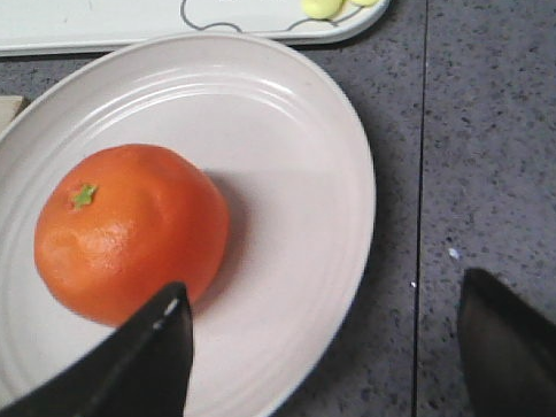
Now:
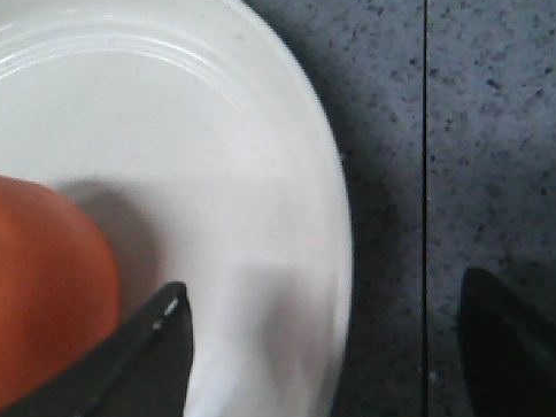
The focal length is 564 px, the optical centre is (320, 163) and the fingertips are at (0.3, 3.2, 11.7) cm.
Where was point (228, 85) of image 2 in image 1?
[297, 114]
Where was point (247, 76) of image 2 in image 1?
[311, 107]
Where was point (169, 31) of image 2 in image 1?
[260, 81]
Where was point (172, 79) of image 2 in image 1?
[260, 111]
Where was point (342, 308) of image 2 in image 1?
[365, 241]
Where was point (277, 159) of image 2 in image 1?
[328, 160]
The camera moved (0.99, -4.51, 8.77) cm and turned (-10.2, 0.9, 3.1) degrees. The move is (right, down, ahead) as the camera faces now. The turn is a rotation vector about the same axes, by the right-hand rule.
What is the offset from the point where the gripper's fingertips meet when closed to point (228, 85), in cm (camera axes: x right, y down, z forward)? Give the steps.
In image 1: (297, 114)
Lens distortion: small
Corrected for the turn = (297, 114) rotated by (10.2, -0.9, -3.1) degrees = (282, 12)
Disparity in y = 12 − 85 = -73 px
Pixels from centre = 12 − 163 = -151 px
Depth = (focal length × move down − pixels from centre × move ahead) ÷ disparity = (564 × (-4.51) − (-151) × 8.77) ÷ (-73) = (-2543.64 − (-1324.27)) ÷ (-73) = -1219.37 ÷ (-73) = 16.7 cm
Right of the camera = (x − centre x) × depth ÷ focal length = (228 − 320) × 16.7 ÷ 564 = -2.7 cm
Down from the camera = (y − centre y) × depth ÷ focal length = (85 − 163) × 16.7 ÷ 564 = -2.3 cm
From the fingertips = (right, down, depth) − fingertips = (-2.7, -2.3, 16.7) − (0.3, 3.2, 11.7) = (-3.0, -5.5, 5.0) cm
Between the fingers? no
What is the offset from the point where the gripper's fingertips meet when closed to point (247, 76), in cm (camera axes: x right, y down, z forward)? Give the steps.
In image 1: (311, 107)
Lens distortion: small
Corrected for the turn = (311, 107) rotated by (10.2, -0.9, -3.1) degrees = (296, 4)
Disparity in y = 4 − 76 = -72 px
Pixels from centre = 4 − 163 = -159 px
Depth = (focal length × move down − pixels from centre × move ahead) ÷ disparity = (564 × (-4.51) − (-159) × 8.77) ÷ (-72) = (-2543.64 − (-1394.43)) ÷ (-72) = -1149.21 ÷ (-72) = 16.0 cm
Right of the camera = (x − centre x) × depth ÷ focal length = (247 − 320) × 16.0 ÷ 564 = -2.1 cm
Down from the camera = (y − centre y) × depth ÷ focal length = (76 − 163) × 16.0 ÷ 564 = -2.5 cm
From the fingertips = (right, down, depth) − fingertips = (-2.1, -2.5, 16.0) − (0.3, 3.2, 11.7) = (-2.4, -5.7, 4.3) cm
Between the fingers? no
